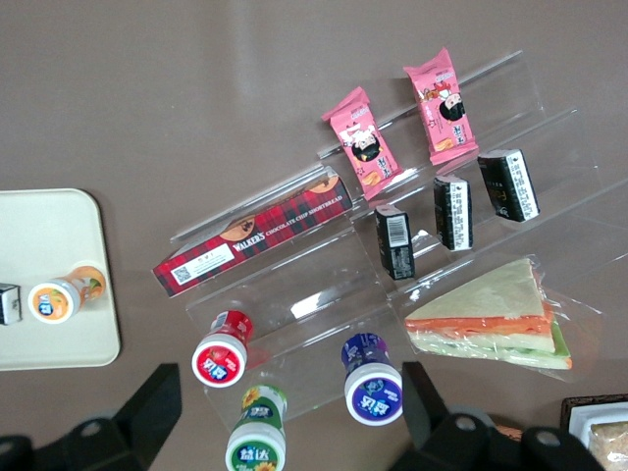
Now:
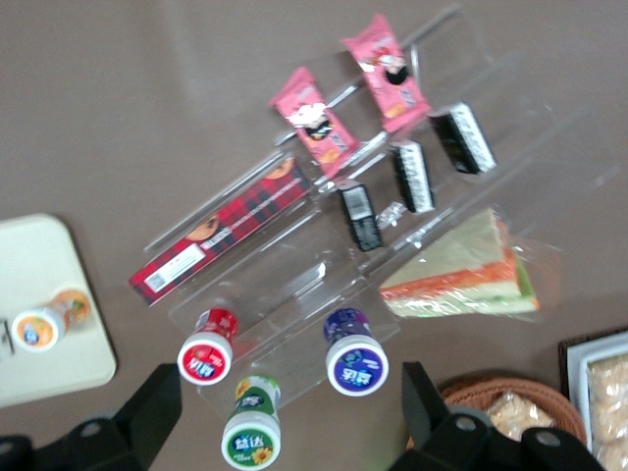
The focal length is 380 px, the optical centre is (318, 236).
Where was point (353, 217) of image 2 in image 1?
[392, 244]
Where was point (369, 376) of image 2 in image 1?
[387, 407]
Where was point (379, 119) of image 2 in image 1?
[427, 150]
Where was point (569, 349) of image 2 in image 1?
[574, 408]
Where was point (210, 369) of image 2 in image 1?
[223, 372]
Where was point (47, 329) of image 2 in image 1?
[63, 303]
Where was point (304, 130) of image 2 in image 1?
[352, 149]
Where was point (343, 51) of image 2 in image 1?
[401, 78]
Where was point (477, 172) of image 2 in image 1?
[521, 220]
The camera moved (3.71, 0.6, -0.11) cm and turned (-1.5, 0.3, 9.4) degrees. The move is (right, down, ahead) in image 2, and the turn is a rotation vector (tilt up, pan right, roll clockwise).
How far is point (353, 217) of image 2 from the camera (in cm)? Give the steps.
Same point in image 1: (392, 244)
Lens distortion: small
Without the rotation = (392, 244) rotated by (1.5, -0.3, -9.4) degrees = (389, 222)
Shift in x = 389 − 353 = 36 px
Pixels from centre = 389 − 318 = 71 px
Depth = (focal length × move right − pixels from centre × move ahead) ÷ shift = (380 × 3.71 − 71 × (-0.11)) ÷ 36 = (1409.8 − (-7.81)) ÷ 36 = 1417.61 ÷ 36 = 39.4 cm
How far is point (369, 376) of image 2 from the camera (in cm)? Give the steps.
Same point in image 1: (387, 407)
Lens distortion: small
Without the rotation = (387, 407) rotated by (1.5, -0.3, -9.4) degrees = (410, 382)
Shift in x = 410 − 369 = 41 px
Pixels from centre = 410 − 318 = 92 px
Depth = (focal length × move right − pixels from centre × move ahead) ÷ shift = (380 × 3.71 − 92 × (-0.11)) ÷ 41 = (1409.8 − (-10.12)) ÷ 41 = 1419.92 ÷ 41 = 34.6 cm
